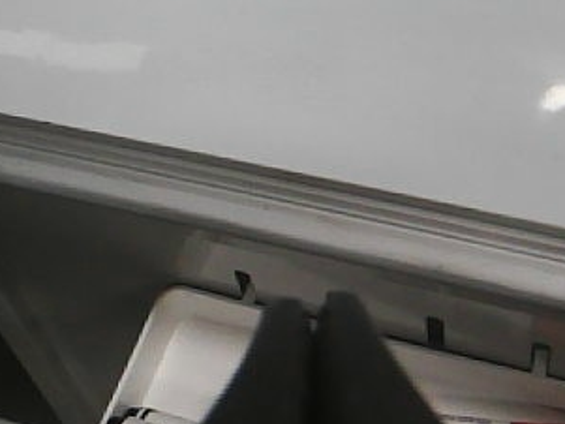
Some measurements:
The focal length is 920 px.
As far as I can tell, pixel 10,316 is 46.1 cm from the camera.
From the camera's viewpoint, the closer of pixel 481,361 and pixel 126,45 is pixel 126,45.
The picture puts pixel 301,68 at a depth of 23.6 cm.
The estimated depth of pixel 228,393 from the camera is 9.1 cm.
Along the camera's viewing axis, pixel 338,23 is 23.1 cm out.
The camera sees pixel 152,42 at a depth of 25.0 cm.
